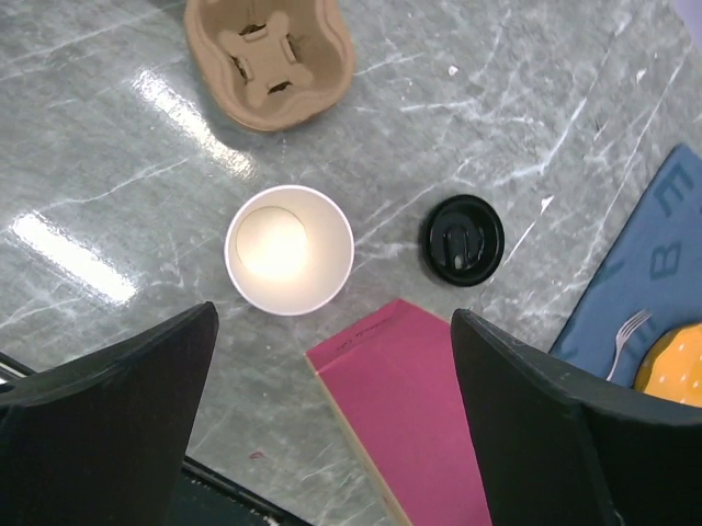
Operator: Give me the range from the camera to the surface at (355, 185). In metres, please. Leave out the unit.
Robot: 0.396
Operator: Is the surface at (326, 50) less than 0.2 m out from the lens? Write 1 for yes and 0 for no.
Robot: 0
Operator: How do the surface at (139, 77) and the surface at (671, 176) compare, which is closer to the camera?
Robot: surface at (139, 77)
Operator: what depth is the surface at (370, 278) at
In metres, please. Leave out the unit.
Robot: 0.412
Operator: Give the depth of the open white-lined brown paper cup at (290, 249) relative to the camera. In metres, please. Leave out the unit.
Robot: 0.380
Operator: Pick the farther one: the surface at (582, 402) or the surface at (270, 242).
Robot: surface at (270, 242)
